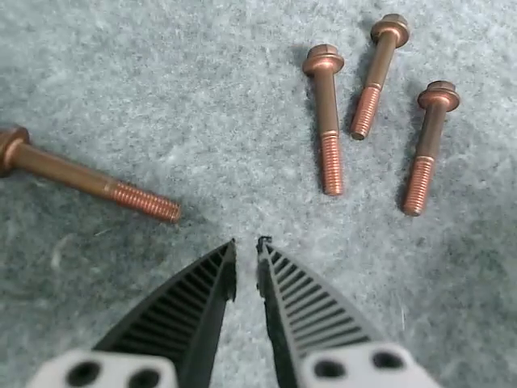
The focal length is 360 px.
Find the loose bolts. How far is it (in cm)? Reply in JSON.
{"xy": [326, 112], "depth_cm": 17.7}
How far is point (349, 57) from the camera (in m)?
0.19
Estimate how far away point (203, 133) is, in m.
0.16
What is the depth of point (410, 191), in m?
0.18
